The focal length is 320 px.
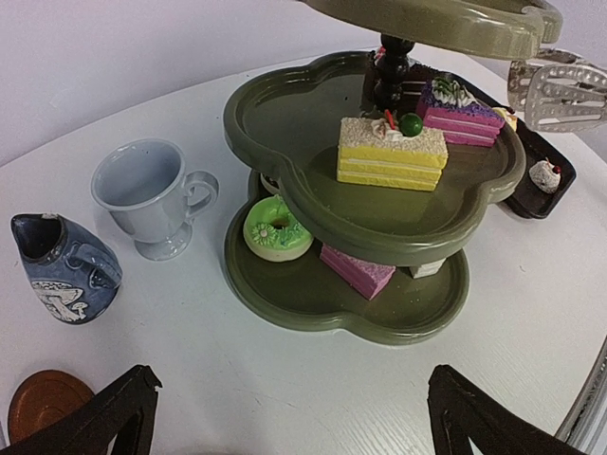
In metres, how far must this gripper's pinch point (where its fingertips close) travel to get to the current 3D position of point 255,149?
0.148

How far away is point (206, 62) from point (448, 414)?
0.590 metres

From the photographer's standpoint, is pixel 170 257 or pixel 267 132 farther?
pixel 170 257

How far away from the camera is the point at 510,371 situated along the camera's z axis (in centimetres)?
24.6

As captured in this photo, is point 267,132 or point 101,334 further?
point 101,334

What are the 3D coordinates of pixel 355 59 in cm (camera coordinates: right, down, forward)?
(6.3, -16.7, 29.9)

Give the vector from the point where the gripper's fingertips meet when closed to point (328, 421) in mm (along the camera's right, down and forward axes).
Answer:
(28, 106, 131)

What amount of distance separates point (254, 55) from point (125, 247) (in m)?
0.435

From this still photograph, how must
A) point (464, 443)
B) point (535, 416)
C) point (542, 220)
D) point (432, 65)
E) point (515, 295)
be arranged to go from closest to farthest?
point (464, 443) < point (535, 416) < point (515, 295) < point (542, 220) < point (432, 65)

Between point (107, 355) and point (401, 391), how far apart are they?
26.1cm

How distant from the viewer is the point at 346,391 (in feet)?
0.788

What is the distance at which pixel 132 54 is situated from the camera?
0.426 m

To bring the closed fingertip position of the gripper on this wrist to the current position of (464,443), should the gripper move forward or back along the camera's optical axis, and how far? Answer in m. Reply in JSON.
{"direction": "back", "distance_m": 0.020}

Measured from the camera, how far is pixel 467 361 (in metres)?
0.255

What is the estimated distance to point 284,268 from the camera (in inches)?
11.93

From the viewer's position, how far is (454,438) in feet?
0.246

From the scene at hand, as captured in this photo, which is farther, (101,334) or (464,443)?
(101,334)

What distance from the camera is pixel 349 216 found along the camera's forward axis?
0.183m

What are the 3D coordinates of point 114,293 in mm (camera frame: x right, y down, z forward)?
(-173, 68, 273)

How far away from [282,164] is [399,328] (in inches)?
7.05

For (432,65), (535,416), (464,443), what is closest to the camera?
(464,443)

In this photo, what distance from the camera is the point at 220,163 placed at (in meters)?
0.397

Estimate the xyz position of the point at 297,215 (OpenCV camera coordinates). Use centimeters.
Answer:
(0.2, -0.4, 18.7)

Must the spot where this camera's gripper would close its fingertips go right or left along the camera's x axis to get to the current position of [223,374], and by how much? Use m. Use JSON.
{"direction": "left", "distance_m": 0.058}

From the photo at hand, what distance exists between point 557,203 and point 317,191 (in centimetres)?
41.0

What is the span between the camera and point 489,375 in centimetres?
24.5

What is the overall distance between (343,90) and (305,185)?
13.3 cm
